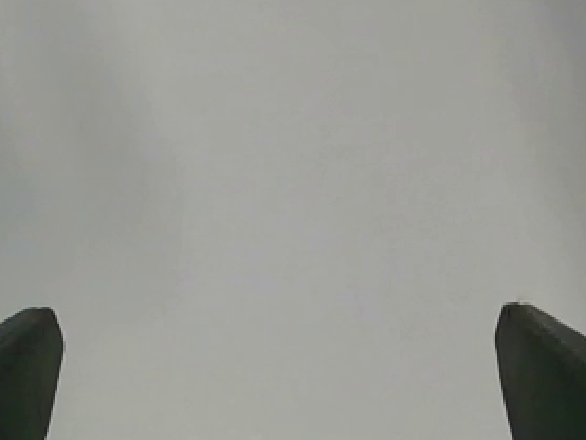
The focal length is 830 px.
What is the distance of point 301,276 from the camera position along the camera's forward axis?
37.6 centimetres

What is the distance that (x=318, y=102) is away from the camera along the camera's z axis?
372mm

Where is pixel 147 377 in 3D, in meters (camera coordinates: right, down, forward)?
(-0.062, 0.066, 0.351)

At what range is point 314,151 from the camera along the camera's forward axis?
1.223 ft

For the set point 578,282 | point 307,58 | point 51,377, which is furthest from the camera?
point 578,282

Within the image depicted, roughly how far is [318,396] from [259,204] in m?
0.094

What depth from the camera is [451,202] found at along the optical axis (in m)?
0.404

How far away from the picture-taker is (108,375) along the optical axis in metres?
0.345

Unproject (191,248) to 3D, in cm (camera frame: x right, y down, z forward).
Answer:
(-4.3, 1.1, 35.4)

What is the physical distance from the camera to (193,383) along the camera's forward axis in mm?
359

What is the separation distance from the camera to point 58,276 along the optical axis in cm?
33.3

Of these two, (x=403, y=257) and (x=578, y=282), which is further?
(x=578, y=282)

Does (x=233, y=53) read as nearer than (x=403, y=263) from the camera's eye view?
Yes

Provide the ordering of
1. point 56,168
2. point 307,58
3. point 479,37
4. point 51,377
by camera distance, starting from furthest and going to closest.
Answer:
1. point 479,37
2. point 307,58
3. point 56,168
4. point 51,377

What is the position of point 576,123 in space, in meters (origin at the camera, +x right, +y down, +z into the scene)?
(0.147, -0.051, 0.430)

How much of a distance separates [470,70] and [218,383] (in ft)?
0.624

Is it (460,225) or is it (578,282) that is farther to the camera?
(578,282)

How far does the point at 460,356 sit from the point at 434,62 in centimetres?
14.5

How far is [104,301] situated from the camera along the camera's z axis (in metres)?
0.341

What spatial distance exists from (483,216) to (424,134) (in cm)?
5.3

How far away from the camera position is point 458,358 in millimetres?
413

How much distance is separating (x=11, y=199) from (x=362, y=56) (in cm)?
16.6

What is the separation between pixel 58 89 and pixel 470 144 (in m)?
0.196
